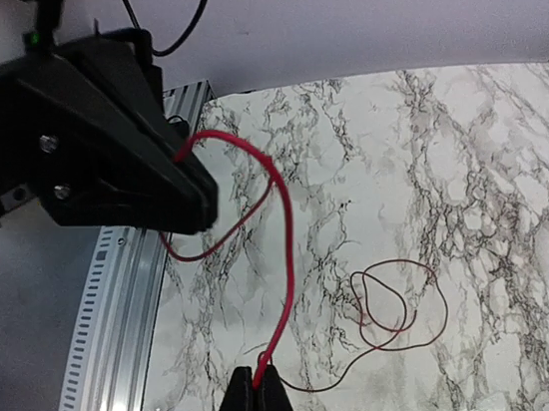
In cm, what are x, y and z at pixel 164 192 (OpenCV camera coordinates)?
(-3.0, -0.4, 9.1)

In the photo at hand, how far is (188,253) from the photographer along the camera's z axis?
0.407m

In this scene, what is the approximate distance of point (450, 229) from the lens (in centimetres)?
34.3

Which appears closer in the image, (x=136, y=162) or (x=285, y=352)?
(x=136, y=162)

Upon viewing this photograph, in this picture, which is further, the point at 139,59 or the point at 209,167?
the point at 209,167

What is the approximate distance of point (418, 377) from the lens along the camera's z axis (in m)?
0.269

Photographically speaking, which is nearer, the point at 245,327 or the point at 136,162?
the point at 136,162

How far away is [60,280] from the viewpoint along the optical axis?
17.12 inches

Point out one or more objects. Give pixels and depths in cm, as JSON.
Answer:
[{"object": "metal rail", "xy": [122, 349], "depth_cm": 35.2}, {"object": "marble", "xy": [395, 304], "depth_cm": 31.5}]

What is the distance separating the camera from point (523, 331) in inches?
10.28

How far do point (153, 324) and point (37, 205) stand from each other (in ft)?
1.296

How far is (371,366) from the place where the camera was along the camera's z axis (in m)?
0.287

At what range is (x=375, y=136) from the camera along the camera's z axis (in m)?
0.444

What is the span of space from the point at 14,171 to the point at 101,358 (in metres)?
0.325

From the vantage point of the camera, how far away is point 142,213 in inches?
4.01

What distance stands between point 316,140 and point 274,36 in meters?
0.228

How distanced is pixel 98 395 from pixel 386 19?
27.19 inches

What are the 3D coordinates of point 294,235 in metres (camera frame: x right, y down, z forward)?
(0.023, 0.034, 0.387)
